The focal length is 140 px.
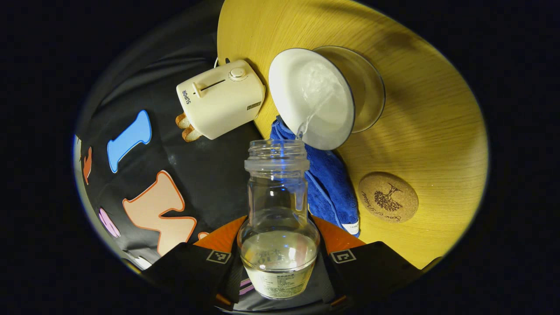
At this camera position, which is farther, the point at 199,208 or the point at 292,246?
the point at 199,208

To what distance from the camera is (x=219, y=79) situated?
210 mm

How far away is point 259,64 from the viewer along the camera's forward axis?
0.224 m

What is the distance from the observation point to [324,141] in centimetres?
13.4

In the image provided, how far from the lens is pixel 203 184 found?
41.1cm

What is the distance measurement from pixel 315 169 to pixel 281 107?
5.68 inches

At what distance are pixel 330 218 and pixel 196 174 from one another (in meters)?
0.433

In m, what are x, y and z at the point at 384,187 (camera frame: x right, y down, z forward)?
(0.159, 0.047, 0.165)

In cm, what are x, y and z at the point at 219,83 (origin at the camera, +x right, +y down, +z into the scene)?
(-11.5, -16.5, 21.3)

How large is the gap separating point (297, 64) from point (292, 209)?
149 millimetres

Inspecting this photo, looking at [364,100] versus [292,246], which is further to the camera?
[364,100]

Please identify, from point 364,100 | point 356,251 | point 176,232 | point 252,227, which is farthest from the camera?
point 176,232

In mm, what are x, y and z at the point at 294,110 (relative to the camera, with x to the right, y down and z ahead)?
(19, -69, 165)

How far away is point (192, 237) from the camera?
14.09 inches

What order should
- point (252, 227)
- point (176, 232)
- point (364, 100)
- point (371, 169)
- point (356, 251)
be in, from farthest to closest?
point (176, 232) > point (371, 169) > point (364, 100) > point (252, 227) > point (356, 251)

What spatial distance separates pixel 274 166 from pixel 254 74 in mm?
258

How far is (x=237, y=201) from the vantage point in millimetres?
446

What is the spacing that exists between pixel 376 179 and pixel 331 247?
0.153 m

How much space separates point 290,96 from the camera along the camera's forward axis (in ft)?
0.511

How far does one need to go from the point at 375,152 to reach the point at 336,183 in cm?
10.9

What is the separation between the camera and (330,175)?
0.799 ft

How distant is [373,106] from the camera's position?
11.5cm

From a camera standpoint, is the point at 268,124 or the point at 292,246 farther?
the point at 268,124
